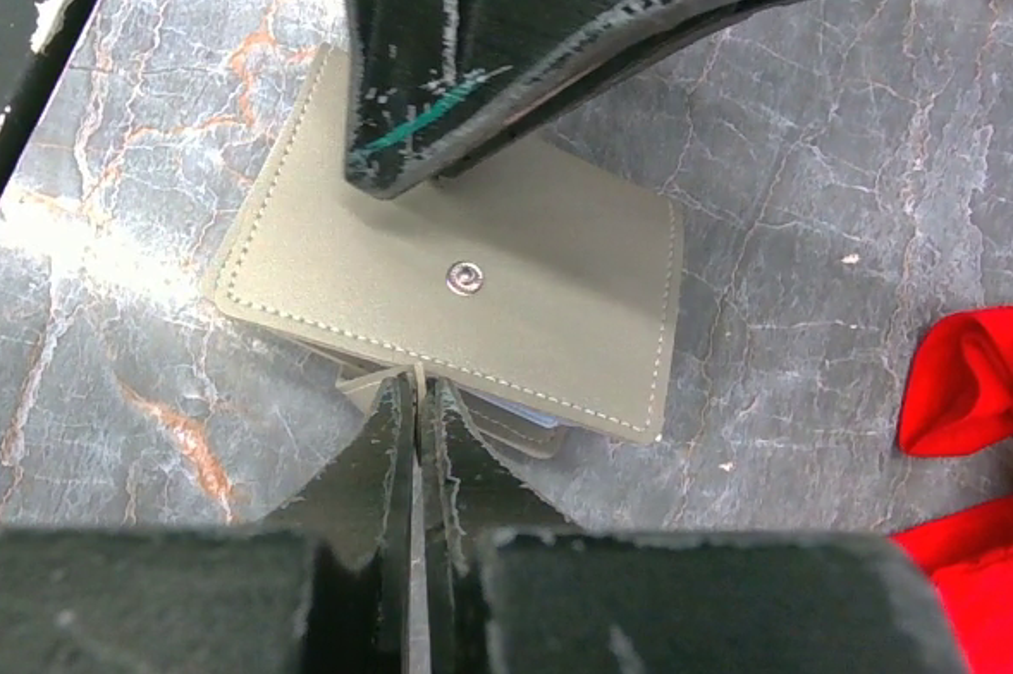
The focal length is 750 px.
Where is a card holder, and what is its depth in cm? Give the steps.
Position in the image: (494, 279)
Edge pixels: (254, 184), (667, 368)
Apparent span = sqrt((667 - 254)**2 + (368 - 184)**2) = 452 px
Actual span ~ 10.4 cm
Distance = focal length * actual span / apparent span = 750 * 10.4 / 452 = 17.3 cm
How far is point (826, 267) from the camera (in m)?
0.222
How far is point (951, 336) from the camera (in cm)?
21.8
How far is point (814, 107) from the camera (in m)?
0.218
